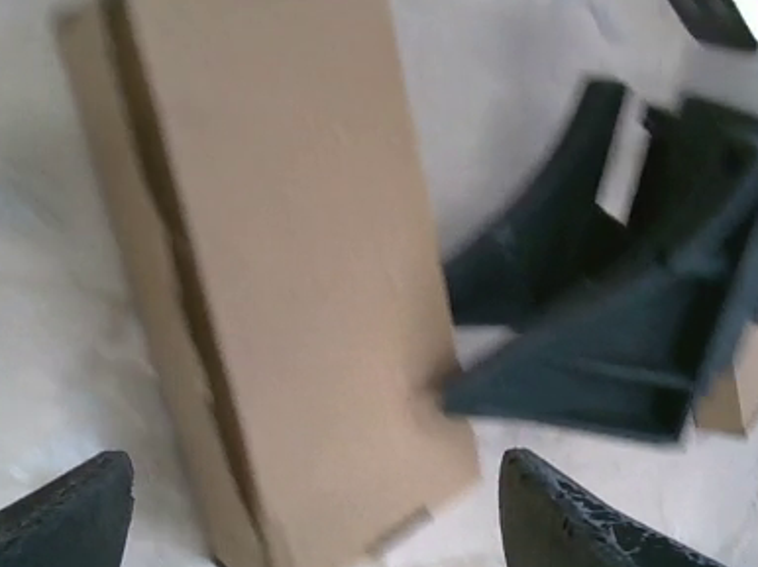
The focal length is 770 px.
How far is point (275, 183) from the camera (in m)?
0.214
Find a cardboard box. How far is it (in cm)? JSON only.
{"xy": [240, 93], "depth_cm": 20.5}
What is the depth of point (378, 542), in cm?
24.8
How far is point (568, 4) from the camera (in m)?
0.397
